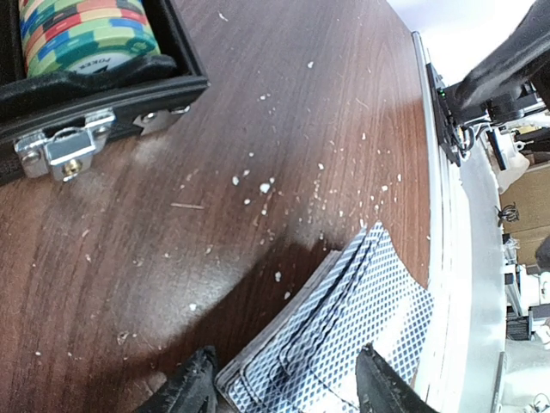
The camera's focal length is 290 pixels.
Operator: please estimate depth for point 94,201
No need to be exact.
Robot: 0.08 m
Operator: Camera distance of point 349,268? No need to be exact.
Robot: 0.12 m
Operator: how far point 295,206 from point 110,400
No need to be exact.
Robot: 0.11 m
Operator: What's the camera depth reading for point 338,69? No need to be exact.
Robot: 0.20 m
